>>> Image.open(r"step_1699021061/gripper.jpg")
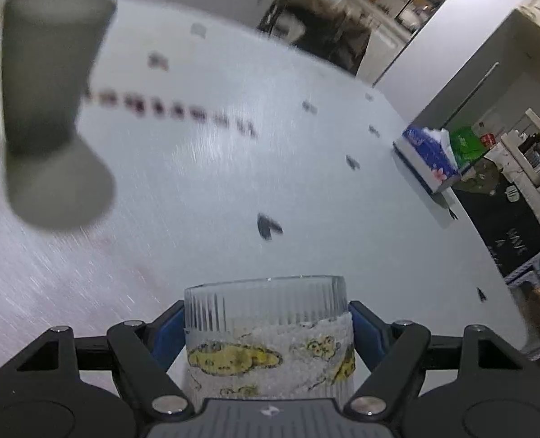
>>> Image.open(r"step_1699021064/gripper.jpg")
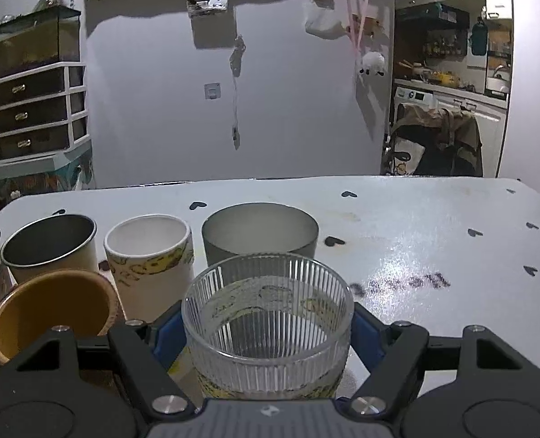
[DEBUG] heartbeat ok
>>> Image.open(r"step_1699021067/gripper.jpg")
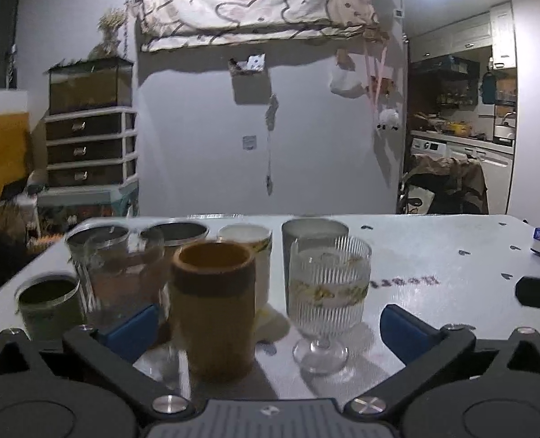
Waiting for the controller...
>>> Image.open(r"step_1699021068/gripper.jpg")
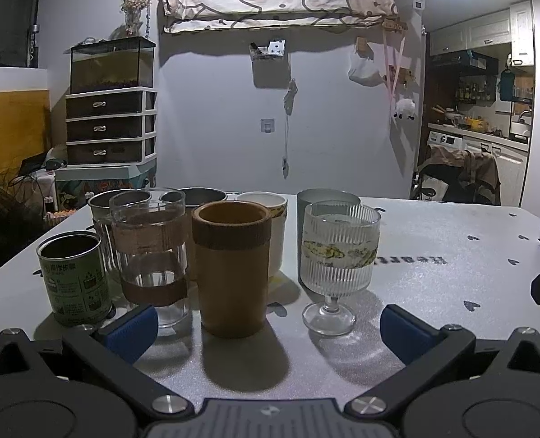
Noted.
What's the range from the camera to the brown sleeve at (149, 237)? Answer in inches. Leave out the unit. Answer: 11.5
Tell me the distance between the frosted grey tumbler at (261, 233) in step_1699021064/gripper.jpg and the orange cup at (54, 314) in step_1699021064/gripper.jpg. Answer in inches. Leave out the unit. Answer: 5.5
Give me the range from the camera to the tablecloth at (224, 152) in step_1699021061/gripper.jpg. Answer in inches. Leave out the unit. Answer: 12.3
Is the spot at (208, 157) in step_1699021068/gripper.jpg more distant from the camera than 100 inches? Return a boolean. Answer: false
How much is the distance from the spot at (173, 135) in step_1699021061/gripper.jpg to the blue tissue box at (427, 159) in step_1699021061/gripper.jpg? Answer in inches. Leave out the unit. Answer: 16.7
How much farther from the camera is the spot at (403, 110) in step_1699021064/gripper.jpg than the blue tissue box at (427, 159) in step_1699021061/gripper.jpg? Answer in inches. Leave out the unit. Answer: 26.5
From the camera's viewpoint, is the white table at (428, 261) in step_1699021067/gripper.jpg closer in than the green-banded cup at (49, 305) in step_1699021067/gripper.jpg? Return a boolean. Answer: false
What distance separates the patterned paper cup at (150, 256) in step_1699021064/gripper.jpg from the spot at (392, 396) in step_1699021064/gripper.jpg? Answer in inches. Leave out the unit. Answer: 7.0
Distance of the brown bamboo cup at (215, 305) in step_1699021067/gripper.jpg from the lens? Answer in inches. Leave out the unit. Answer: 10.4
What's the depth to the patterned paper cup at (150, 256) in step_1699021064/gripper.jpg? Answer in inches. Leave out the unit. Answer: 8.2
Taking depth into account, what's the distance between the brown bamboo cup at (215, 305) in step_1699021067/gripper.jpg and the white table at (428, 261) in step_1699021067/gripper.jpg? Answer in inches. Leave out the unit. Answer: 17.4
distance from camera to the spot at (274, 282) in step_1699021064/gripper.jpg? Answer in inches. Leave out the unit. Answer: 6.4
